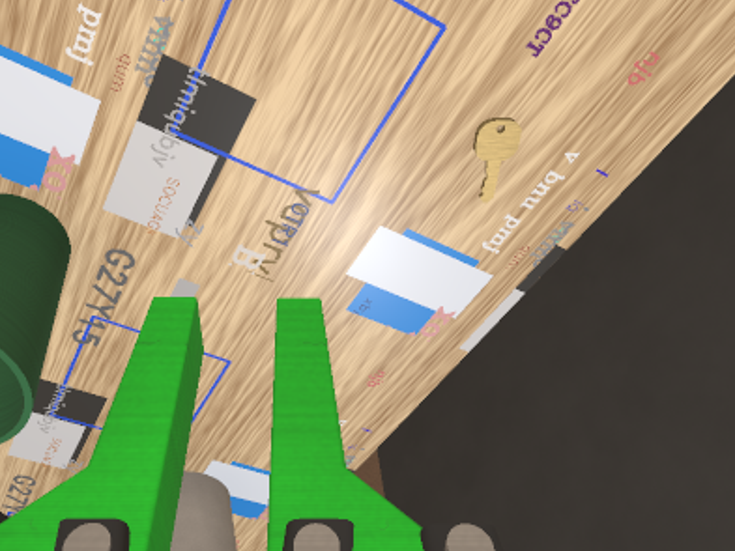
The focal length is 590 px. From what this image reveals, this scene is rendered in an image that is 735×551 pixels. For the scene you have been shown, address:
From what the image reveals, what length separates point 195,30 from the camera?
0.23 meters

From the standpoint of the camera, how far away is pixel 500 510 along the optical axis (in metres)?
0.65

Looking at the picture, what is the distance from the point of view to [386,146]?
0.892 ft

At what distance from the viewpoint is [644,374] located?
565 mm

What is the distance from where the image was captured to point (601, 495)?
0.56 meters

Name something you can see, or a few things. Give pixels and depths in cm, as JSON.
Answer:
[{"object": "key", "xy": [494, 150], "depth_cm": 27.7}]

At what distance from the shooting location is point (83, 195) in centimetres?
26.4

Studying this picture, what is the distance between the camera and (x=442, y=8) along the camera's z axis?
238 mm
